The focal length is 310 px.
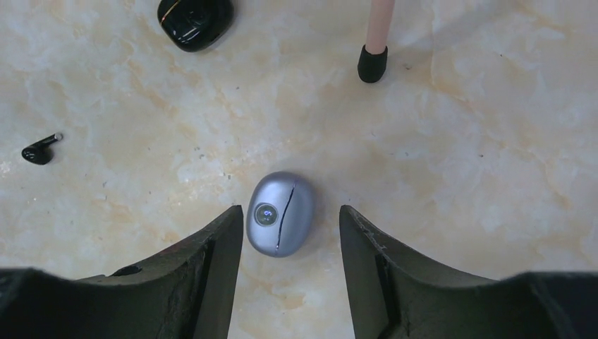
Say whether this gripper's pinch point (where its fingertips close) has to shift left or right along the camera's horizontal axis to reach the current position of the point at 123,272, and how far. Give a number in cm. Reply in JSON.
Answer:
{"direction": "left", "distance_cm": 3.8}

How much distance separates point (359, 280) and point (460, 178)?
0.167m

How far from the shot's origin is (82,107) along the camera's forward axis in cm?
25.1

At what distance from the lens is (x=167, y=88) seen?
0.244 metres

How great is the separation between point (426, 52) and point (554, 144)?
0.117 metres

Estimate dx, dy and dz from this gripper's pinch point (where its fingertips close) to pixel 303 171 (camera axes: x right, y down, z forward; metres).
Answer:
(0.007, -0.021, 0.091)

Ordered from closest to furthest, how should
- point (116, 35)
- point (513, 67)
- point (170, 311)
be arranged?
1. point (170, 311)
2. point (513, 67)
3. point (116, 35)

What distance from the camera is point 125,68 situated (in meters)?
0.246

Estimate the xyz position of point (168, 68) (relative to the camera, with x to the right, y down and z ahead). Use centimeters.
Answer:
(-10.5, -8.2, 24.3)

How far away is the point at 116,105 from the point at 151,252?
125mm

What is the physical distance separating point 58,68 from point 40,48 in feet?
0.072

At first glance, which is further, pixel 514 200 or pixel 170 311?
pixel 514 200

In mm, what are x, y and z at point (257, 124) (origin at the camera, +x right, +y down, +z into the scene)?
(-33, -37, 240)

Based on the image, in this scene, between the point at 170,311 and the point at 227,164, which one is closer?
the point at 170,311

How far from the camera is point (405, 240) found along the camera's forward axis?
0.237 m

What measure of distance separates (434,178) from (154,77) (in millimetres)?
235

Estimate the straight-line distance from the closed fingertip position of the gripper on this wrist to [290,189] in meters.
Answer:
0.068

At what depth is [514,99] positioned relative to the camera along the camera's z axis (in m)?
0.224

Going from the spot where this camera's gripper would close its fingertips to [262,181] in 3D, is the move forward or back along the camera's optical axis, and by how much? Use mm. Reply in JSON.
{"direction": "forward", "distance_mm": 75}

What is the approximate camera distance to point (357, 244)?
0.108 meters

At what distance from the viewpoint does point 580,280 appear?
33 mm

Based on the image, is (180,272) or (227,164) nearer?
(180,272)

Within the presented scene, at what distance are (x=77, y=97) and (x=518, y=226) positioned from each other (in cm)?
36.7

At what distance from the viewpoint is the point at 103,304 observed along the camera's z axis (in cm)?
4.5

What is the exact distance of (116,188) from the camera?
254 mm

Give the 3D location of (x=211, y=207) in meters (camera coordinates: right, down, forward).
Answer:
(-0.071, 0.030, 0.248)

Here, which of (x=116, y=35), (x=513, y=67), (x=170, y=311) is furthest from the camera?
(x=116, y=35)
